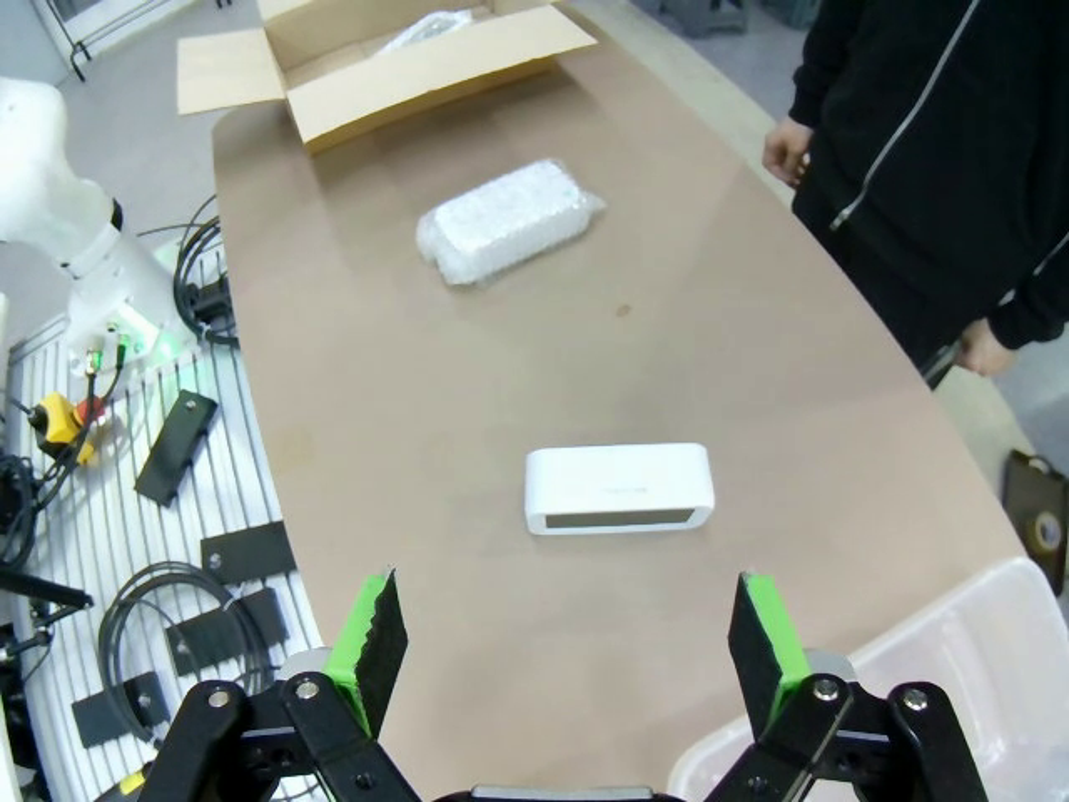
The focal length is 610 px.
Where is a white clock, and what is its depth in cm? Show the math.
Pixel: (618, 488)
Opposite edges: (524, 492), (711, 486)
Span in pixels = √((711 − 524)² + (492 − 486)²) = 187 px
Actual span ≈ 13.2 cm
Depth = focal length × actual span / span in pixels = 610 × 13.2 / 187 = 43.1 cm
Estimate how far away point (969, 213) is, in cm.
49.7
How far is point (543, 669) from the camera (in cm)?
43.0
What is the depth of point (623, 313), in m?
0.56
